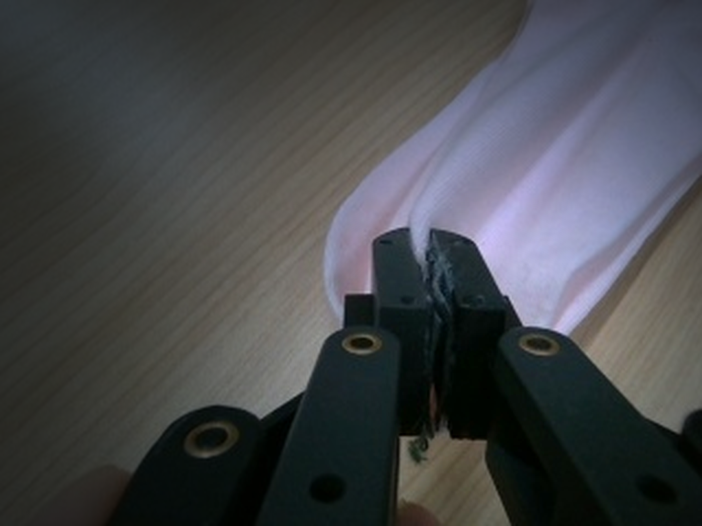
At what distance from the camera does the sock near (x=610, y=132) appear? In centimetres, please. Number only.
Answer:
13.0
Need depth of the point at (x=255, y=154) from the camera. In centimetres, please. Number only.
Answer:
15.6
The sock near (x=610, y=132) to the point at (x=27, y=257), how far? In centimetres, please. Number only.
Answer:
17.4
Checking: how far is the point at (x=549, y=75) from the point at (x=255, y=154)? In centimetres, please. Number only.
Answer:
9.3
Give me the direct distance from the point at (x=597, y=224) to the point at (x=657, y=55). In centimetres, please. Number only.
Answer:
7.3
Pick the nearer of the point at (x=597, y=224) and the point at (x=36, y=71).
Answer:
point at (x=597, y=224)
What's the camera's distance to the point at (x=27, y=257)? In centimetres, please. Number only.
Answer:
14.5
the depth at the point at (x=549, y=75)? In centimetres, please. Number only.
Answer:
13.3
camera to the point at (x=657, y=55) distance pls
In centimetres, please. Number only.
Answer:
14.3
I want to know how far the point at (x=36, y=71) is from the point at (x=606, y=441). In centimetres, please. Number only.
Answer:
22.8
